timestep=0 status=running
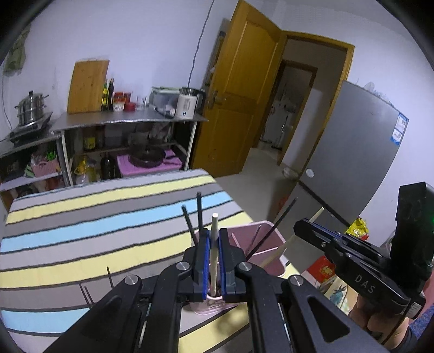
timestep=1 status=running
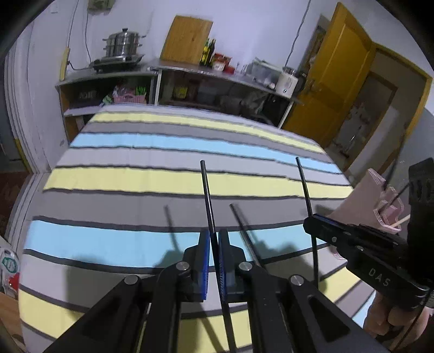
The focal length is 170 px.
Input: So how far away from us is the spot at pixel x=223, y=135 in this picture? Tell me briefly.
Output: Depth: 0.37 m.
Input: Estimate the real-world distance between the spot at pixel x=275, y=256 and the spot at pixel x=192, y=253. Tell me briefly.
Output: Straight line: 0.15 m.
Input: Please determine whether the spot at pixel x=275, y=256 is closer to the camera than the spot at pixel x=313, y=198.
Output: yes
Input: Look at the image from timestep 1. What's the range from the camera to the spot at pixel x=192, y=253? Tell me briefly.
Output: Estimated at 0.09 m.
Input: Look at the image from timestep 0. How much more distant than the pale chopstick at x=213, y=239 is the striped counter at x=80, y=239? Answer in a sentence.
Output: The striped counter at x=80, y=239 is farther by 0.16 m.
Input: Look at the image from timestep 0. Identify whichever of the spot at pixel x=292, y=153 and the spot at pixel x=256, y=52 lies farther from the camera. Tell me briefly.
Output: Probably the spot at pixel x=292, y=153.
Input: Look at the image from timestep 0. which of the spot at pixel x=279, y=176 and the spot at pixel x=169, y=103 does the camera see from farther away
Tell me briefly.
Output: The spot at pixel x=279, y=176, by depth.
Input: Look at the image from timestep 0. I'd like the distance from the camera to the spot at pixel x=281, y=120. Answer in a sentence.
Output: The camera is 3.49 m from the spot at pixel x=281, y=120.
